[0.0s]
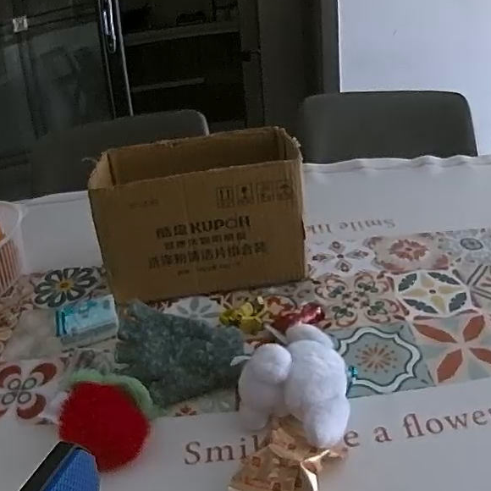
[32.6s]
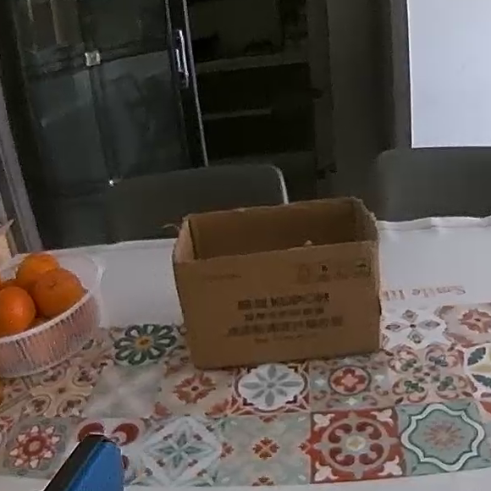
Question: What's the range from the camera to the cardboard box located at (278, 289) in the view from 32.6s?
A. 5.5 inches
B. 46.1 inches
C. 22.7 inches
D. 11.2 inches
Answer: C. 22.7 inches

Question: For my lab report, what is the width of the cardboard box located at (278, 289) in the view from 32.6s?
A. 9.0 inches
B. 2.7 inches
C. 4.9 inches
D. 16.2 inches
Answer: A. 9.0 inches

